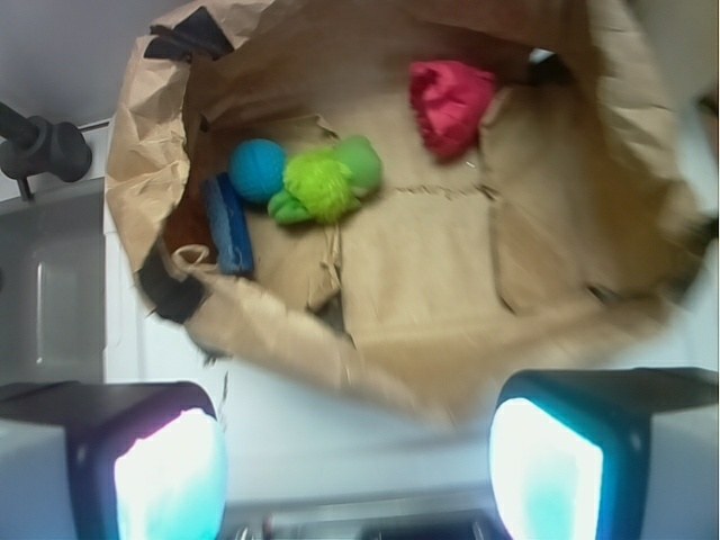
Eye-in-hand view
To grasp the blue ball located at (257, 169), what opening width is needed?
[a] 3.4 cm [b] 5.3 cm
a
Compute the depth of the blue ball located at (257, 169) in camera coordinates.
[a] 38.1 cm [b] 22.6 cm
b
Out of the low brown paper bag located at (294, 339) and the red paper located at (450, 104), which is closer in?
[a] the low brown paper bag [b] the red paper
a
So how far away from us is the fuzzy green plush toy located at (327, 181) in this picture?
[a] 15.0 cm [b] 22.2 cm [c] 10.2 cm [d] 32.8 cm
b
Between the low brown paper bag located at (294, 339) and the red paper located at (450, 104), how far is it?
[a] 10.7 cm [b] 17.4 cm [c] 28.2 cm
b
